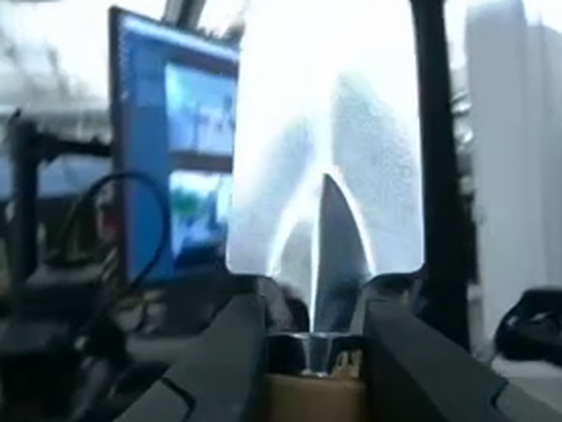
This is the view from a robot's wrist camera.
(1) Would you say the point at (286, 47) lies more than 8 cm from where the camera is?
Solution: Yes.
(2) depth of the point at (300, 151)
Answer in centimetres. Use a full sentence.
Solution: Seen from the camera, the point at (300, 151) lies at a depth of 10.7 cm.
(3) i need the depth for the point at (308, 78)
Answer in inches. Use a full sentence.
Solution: Measured from the camera, the point at (308, 78) is 4.3 in away.
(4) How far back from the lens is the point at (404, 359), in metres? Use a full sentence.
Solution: Along the camera's viewing axis, the point at (404, 359) is 0.082 m out.
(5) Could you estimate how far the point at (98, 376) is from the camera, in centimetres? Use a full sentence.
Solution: The point at (98, 376) appears at a camera distance of 51.8 cm.
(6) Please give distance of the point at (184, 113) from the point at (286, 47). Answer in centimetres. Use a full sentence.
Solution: In the real scene, the point at (184, 113) and the point at (286, 47) are separated by 88.0 cm, point to point.
